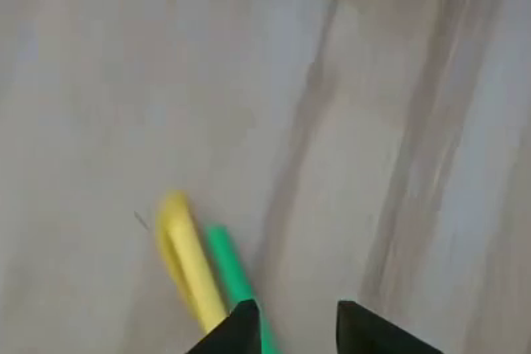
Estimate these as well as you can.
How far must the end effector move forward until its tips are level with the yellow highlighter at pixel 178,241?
7.2 cm along the approach axis.
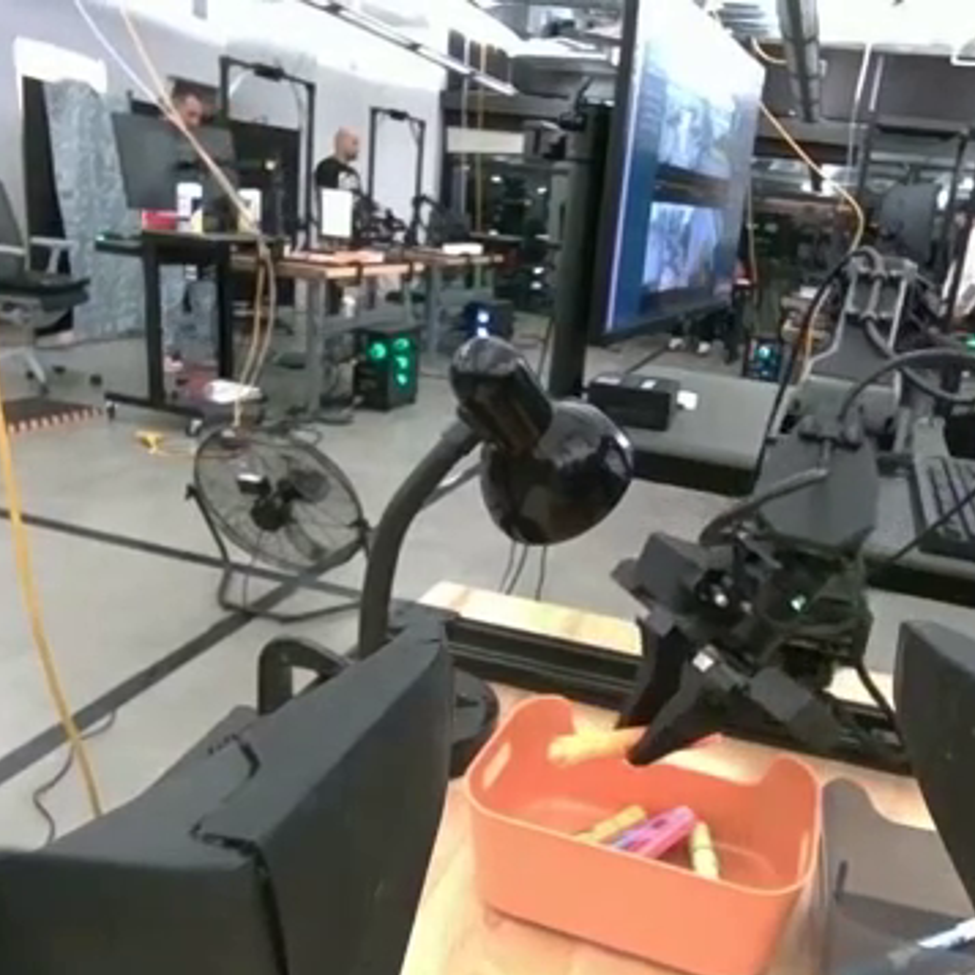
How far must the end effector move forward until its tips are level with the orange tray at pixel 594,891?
29.2 cm along the approach axis.
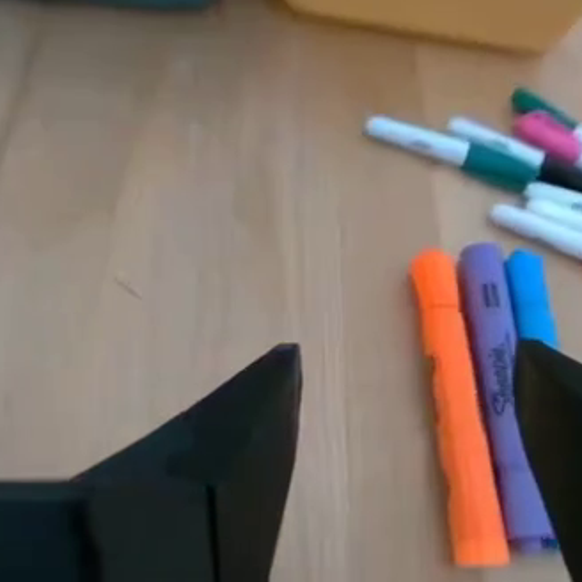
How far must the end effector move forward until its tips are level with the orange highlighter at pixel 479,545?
4.7 cm along the approach axis.
